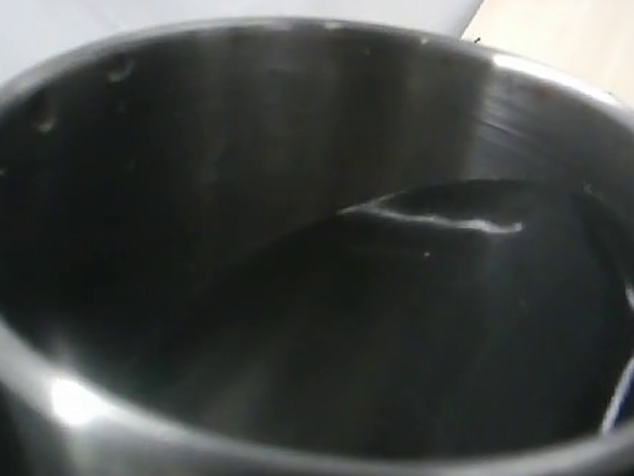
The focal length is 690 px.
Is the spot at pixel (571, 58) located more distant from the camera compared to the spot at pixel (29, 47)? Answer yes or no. Yes
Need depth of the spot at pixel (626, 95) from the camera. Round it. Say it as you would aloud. Seventeen inches
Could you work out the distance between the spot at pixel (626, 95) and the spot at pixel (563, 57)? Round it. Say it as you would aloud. Three inches
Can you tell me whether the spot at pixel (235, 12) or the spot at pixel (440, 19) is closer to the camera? The spot at pixel (235, 12)
